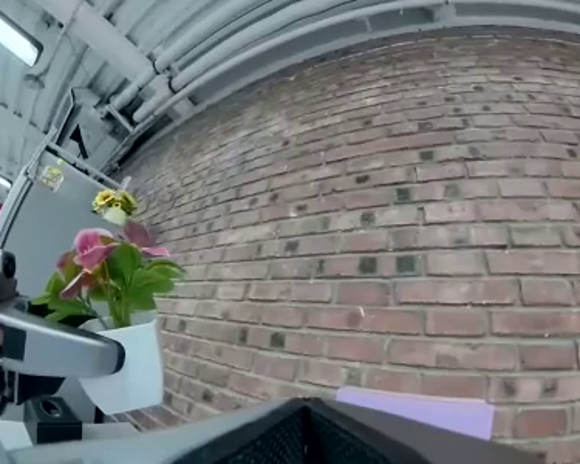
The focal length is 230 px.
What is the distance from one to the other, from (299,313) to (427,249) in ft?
1.024

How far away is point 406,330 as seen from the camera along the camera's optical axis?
379mm

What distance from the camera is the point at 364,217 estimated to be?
1.788ft

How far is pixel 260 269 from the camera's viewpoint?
24.34 inches

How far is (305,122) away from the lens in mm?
864

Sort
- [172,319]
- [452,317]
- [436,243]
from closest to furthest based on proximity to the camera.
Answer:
[452,317], [436,243], [172,319]

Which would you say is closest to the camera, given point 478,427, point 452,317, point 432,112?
point 478,427

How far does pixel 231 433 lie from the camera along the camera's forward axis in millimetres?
61

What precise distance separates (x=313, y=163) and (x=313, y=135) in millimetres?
143

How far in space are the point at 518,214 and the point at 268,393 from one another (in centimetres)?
67.7

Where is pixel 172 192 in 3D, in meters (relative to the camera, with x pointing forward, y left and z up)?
(1.145, 0.593, 0.214)

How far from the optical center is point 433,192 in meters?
0.492

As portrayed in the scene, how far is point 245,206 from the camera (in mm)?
780

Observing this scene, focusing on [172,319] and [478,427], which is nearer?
[478,427]

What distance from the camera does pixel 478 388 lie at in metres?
0.266

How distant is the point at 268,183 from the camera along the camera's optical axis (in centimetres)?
78.0

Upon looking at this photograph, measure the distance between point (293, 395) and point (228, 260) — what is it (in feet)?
1.406

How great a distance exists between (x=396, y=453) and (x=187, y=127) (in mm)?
1867

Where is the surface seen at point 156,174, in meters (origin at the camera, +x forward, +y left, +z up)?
(1.419, 0.846, 0.394)

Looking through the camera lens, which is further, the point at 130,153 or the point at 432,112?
the point at 130,153

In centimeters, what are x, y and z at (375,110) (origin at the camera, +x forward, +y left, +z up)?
(72.6, -27.1, 40.9)

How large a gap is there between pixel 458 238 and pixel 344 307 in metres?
0.280

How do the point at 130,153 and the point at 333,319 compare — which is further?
the point at 130,153
